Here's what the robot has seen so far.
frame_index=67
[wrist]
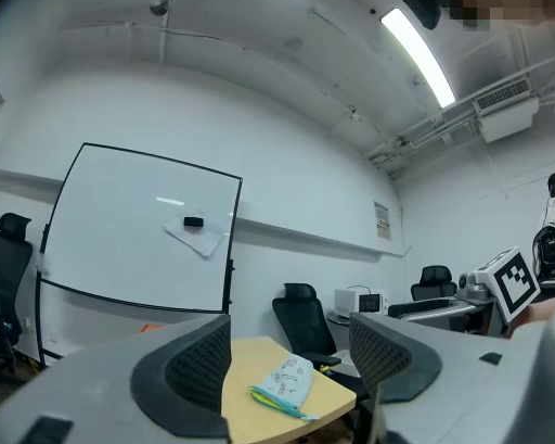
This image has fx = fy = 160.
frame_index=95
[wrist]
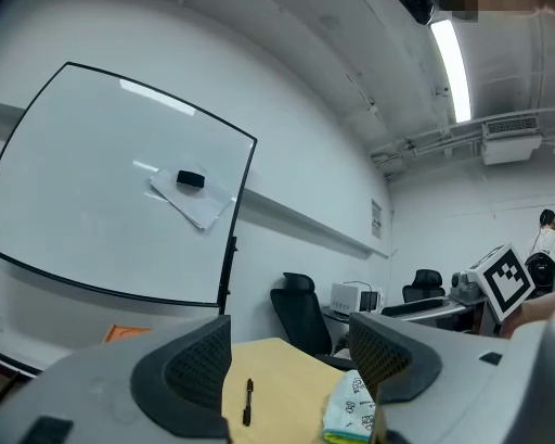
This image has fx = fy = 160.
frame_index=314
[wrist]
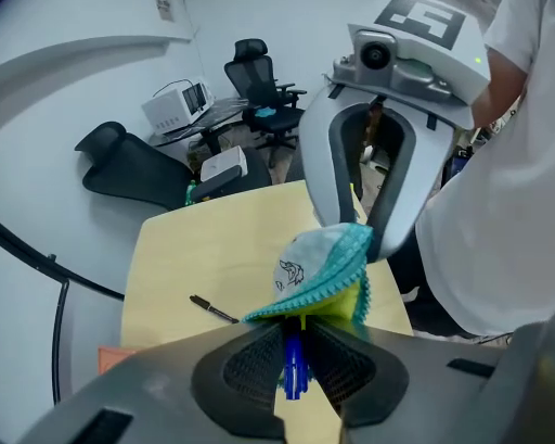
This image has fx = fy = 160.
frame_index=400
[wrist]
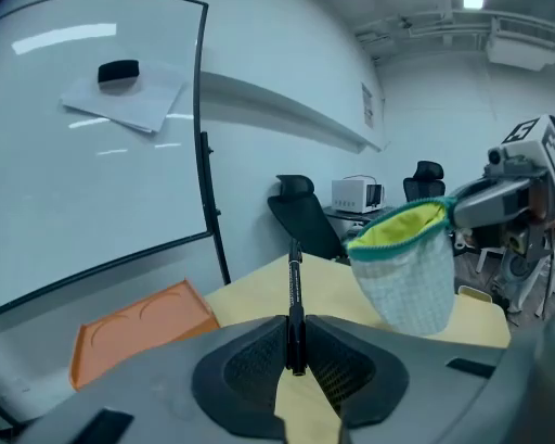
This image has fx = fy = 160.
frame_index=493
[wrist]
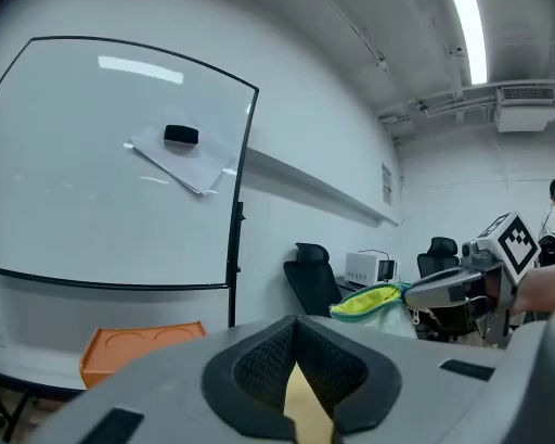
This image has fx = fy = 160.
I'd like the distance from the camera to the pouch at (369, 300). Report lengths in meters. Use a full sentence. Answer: In camera coordinates, the pouch at (369, 300) has a depth of 0.19 m.
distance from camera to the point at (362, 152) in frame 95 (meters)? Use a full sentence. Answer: The distance from the camera to the point at (362, 152) in frame 95 is 2.24 m.
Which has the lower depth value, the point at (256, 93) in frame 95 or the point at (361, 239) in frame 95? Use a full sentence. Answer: Comparing how far the point at (256, 93) in frame 95 and the point at (361, 239) in frame 95 are from the camera, the nearer is the point at (256, 93) in frame 95.
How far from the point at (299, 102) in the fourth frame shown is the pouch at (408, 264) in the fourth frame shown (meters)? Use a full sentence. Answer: From the pouch at (408, 264) in the fourth frame shown to the point at (299, 102) in the fourth frame shown it is 1.12 m.
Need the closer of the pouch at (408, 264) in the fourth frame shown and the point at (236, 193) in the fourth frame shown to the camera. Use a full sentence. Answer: The nearer to the camera, of the pouch at (408, 264) in the fourth frame shown and the point at (236, 193) in the fourth frame shown, is the pouch at (408, 264) in the fourth frame shown.
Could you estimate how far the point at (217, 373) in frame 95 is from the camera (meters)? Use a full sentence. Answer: Relative to the camera, the point at (217, 373) in frame 95 sits at a depth of 0.06 m.
